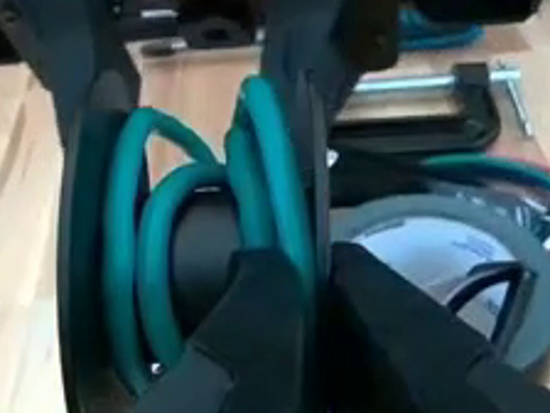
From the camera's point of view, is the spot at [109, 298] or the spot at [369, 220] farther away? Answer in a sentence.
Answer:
Between the spot at [369, 220] and the spot at [109, 298], the greater distance from the camera belongs to the spot at [369, 220].
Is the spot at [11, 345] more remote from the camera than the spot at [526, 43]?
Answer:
No.
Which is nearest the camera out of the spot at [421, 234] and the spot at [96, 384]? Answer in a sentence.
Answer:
Between the spot at [421, 234] and the spot at [96, 384], the one closer to the camera is the spot at [96, 384].
